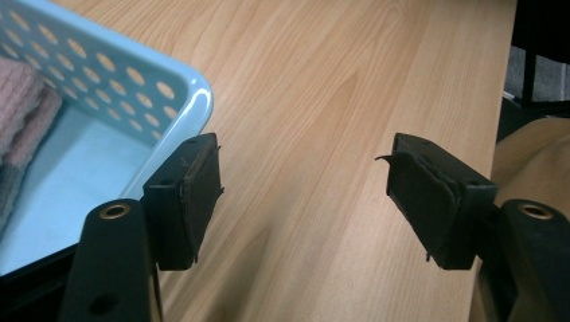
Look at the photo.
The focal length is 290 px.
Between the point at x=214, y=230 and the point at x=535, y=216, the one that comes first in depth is the point at x=535, y=216.
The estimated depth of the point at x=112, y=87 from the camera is 142 mm.
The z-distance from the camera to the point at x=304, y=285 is 160 mm.
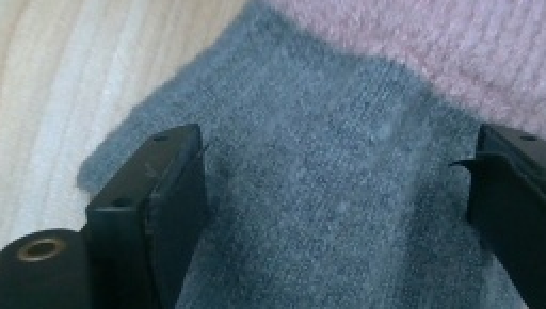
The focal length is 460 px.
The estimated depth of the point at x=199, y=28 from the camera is 145 mm.
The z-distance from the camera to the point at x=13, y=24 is 145 mm.
